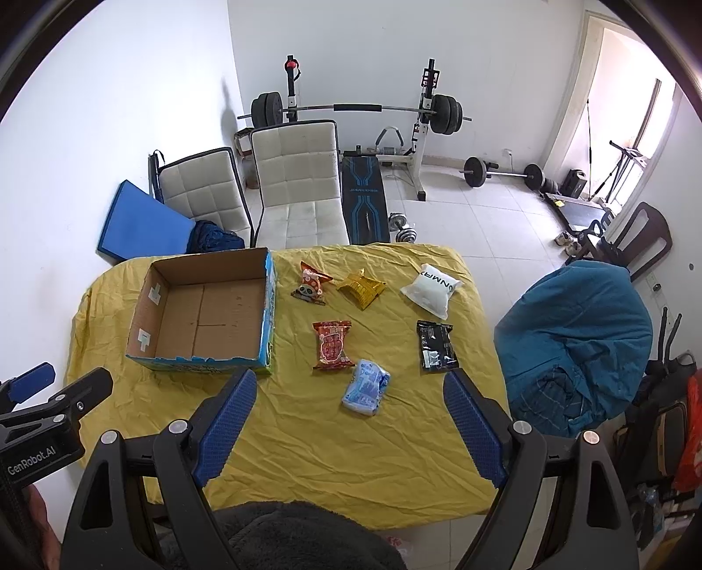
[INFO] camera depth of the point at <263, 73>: 1.517 m.
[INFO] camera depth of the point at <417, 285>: 0.601 m.
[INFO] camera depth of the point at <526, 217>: 1.956 m.
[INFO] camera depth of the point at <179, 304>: 0.612 m.
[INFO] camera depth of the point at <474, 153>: 2.142 m.
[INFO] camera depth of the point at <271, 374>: 0.534 m.
